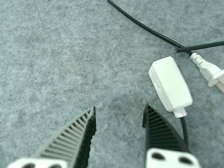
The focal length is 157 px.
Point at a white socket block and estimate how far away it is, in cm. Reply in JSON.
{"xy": [170, 86], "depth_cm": 14.4}
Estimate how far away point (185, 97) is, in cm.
14.0
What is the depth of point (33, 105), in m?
0.177
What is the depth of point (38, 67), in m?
0.192
